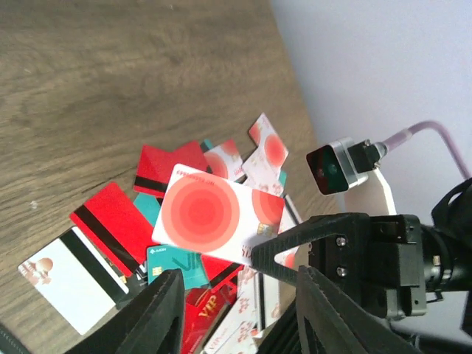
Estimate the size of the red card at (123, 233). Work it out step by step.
Physical size ≈ 8.4 cm
Opposite edges: (91, 198), (146, 258)
Size in the image = √((146 − 91)² + (258 − 198)²) = 81 px
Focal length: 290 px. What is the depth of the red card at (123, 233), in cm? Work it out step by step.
Depth = focal length × physical size / size in the image = 290 × 8.4 / 81 = 30.1 cm
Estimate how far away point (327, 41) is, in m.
0.534
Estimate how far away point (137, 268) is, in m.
0.301
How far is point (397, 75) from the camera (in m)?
0.486
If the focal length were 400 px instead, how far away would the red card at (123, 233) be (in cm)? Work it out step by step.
Depth = focal length × physical size / size in the image = 400 × 8.4 / 81 = 41.5 cm
